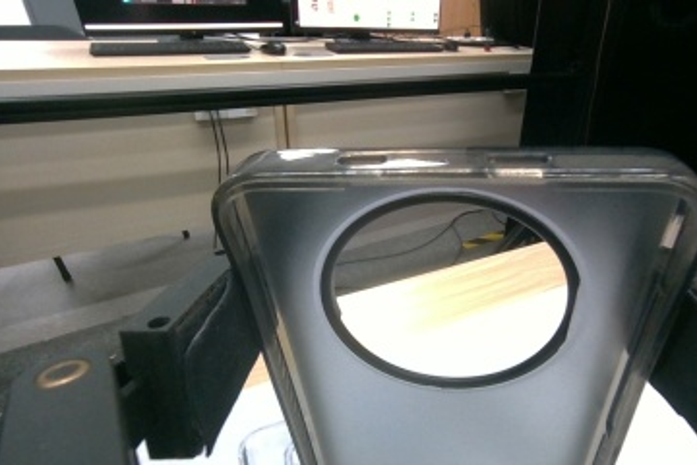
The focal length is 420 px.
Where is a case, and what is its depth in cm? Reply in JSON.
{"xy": [614, 204], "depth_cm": 6.5}
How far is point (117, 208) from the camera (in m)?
1.186
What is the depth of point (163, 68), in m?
1.083
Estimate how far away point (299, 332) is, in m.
0.082
